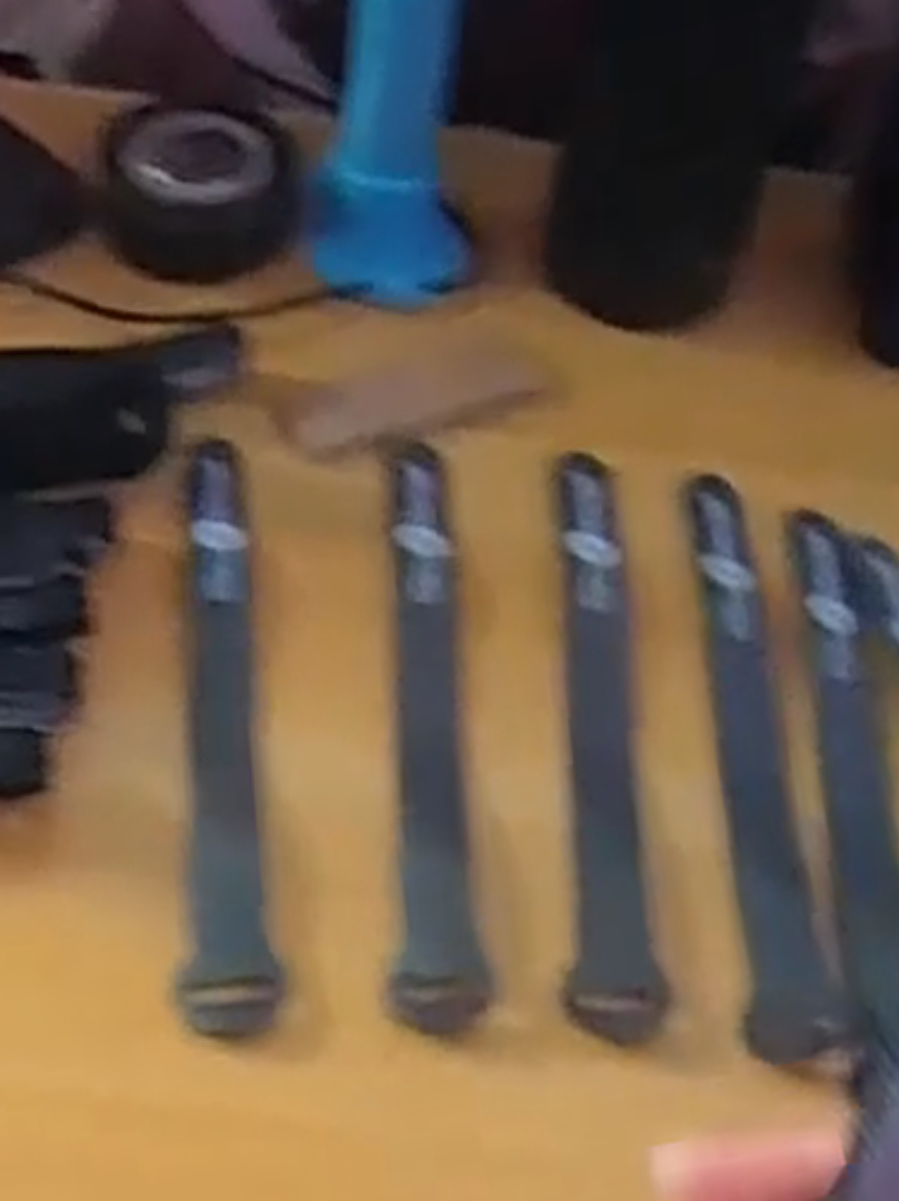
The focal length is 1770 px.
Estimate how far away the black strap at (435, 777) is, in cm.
49.1
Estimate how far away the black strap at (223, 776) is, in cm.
48.8
